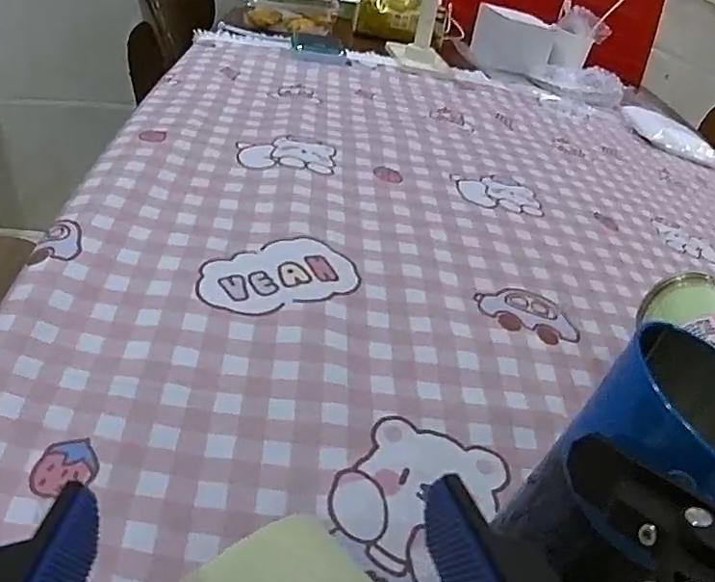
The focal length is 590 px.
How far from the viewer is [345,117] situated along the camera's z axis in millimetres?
547

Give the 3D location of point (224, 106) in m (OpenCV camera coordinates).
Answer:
(-0.117, -0.171, 0.518)

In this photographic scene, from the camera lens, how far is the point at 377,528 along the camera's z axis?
0.221m

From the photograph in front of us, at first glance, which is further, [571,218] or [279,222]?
[571,218]

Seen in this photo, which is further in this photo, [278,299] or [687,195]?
[687,195]

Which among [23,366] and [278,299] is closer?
[23,366]

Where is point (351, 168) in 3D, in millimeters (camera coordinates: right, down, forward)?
(-3, -97, 463)

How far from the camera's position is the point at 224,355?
0.276 metres

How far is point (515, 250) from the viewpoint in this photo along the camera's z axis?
41.3cm

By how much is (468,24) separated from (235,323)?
35.89 inches

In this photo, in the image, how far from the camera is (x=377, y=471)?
0.242 metres

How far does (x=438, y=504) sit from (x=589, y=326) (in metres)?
0.283

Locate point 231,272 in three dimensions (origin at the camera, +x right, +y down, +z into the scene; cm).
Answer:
(-7.0, -1.1, 32.8)

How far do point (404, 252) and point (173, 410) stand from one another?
0.188 m

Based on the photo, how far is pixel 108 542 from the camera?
0.617 feet

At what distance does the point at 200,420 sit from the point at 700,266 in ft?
1.502

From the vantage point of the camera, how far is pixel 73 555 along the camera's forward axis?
0.299 feet

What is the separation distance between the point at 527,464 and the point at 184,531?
0.518 ft

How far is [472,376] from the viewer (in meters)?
0.301

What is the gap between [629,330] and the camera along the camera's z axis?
36.9 centimetres

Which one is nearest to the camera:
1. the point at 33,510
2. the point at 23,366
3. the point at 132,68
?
the point at 33,510

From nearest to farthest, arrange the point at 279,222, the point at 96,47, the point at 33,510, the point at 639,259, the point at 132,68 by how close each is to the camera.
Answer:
the point at 33,510
the point at 279,222
the point at 639,259
the point at 132,68
the point at 96,47
